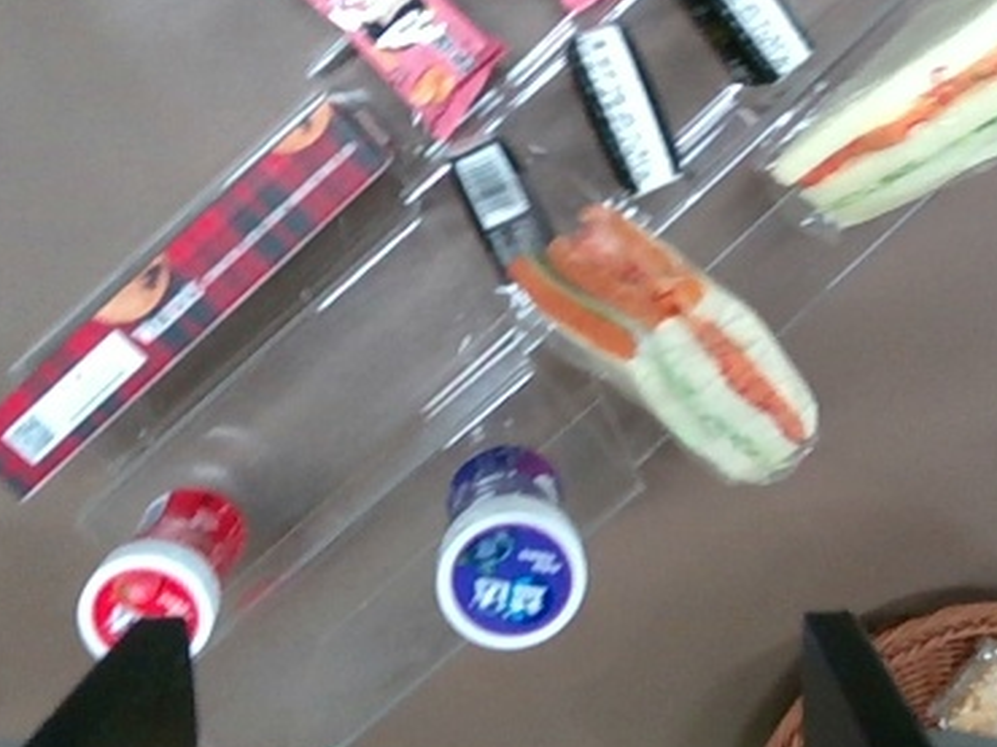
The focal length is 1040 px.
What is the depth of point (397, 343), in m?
0.59
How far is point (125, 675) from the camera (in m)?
0.12
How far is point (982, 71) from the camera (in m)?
0.37
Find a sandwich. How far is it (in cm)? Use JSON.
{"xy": [642, 316], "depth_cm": 35.7}
